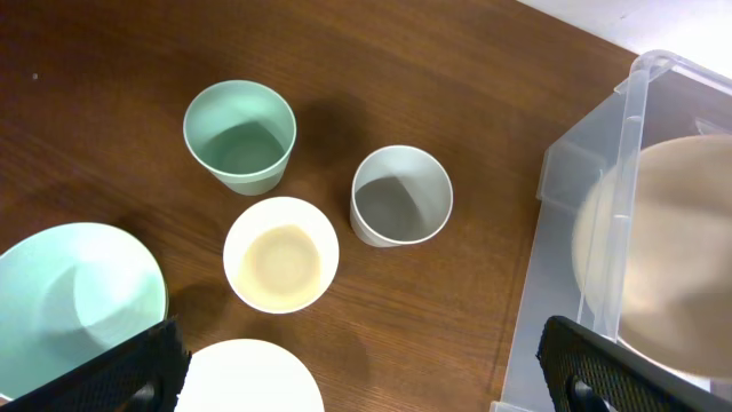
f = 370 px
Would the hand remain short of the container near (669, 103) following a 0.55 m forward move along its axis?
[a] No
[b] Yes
a
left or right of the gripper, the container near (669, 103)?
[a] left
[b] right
b
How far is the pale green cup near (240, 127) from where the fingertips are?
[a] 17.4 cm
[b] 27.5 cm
b
